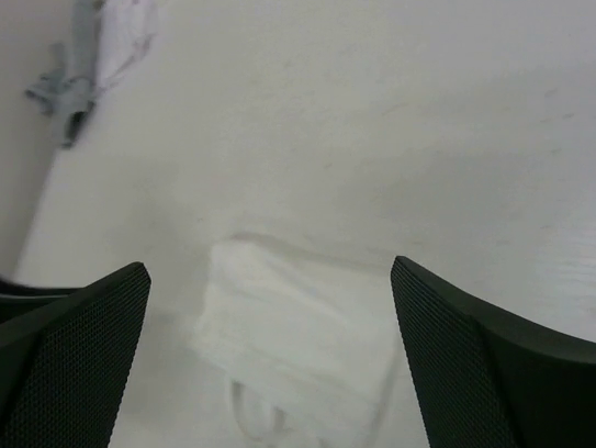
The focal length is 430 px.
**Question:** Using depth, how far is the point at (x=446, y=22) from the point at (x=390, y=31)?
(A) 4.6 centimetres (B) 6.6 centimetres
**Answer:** A

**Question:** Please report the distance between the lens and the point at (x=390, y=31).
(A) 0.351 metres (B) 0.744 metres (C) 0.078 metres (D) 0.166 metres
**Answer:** A

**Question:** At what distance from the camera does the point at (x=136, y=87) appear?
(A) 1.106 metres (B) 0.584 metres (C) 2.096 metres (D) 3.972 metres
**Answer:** B

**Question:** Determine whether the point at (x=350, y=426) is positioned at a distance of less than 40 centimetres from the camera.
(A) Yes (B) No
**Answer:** A

